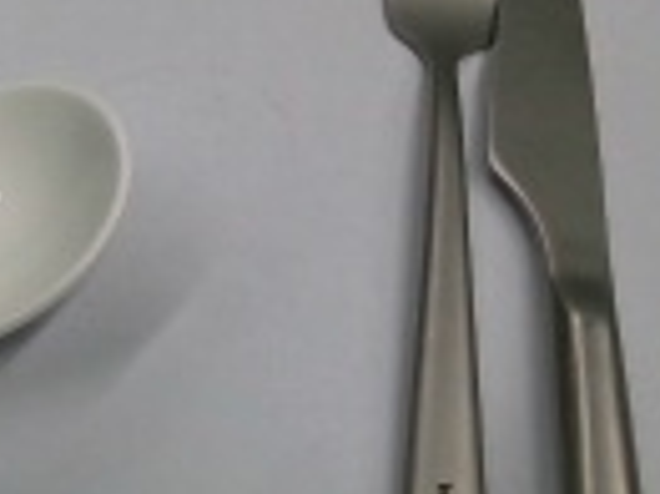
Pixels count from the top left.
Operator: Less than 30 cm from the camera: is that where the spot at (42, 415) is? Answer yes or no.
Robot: Yes
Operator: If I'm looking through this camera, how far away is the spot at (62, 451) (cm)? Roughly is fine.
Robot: Its depth is about 16 cm.
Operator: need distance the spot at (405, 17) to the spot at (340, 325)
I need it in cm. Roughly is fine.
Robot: Roughly 8 cm.
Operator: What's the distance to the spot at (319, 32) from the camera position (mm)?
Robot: Approximately 220 mm.
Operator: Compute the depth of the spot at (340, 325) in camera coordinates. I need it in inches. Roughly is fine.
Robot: Close to 7 in.
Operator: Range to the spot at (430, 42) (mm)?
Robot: The depth is 218 mm.
